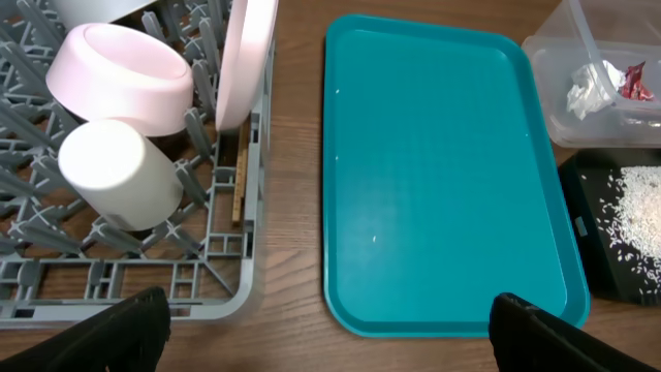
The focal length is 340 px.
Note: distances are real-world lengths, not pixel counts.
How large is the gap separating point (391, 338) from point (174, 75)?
32.4 cm

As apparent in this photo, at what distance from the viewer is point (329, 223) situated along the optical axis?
0.356 meters

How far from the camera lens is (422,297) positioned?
35.5 cm

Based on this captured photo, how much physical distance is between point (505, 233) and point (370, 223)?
6.57 inches

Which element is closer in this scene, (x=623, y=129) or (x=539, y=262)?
(x=539, y=262)

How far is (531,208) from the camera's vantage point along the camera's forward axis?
1.369 feet

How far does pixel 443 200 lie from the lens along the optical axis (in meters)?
0.400

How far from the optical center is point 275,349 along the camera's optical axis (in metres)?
0.318

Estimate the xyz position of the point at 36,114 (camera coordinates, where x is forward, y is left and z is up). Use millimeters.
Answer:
(344, 305, 76)

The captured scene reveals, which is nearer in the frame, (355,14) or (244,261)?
(244,261)

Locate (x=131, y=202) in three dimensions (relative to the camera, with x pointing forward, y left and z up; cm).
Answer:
(25.4, 15.2, -1.1)

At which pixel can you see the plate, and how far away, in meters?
(248,62), 0.241 meters

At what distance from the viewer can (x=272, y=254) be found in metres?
0.348

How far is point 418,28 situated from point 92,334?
515 mm

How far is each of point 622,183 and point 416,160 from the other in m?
0.297

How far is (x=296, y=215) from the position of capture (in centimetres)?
36.7

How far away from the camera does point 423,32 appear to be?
482 mm

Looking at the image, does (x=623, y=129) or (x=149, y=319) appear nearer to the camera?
(x=149, y=319)
